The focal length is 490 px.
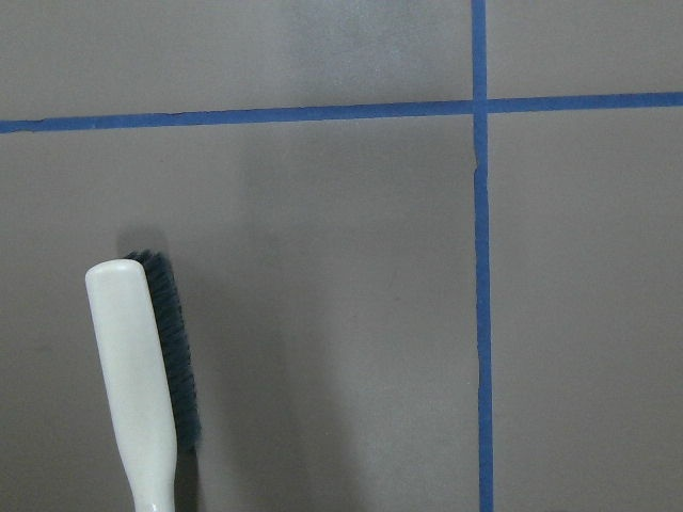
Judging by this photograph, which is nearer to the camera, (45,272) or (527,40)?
(527,40)

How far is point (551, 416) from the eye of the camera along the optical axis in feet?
1.181

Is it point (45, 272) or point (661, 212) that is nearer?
point (661, 212)

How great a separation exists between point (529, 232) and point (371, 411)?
175 mm

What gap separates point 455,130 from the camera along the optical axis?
35.8cm

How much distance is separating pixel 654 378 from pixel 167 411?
352mm

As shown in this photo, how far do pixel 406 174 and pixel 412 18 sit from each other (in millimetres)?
113

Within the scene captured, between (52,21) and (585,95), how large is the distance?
0.399 meters

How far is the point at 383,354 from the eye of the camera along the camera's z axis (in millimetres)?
365

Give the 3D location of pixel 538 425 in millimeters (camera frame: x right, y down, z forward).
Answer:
(143, 125, 361)

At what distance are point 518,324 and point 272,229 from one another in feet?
0.633

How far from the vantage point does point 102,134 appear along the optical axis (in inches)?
14.66

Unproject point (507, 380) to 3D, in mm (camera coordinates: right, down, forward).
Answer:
(120, 92, 361)

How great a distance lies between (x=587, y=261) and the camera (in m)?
0.356

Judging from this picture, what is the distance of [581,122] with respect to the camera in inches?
13.90

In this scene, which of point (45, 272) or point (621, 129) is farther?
point (45, 272)

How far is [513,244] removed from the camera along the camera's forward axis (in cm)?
35.8

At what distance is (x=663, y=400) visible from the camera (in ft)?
1.167

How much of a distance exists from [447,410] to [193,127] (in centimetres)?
28.2

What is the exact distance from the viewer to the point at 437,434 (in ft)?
1.197

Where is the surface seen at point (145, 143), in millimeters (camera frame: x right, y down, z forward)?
(-148, -83, 371)
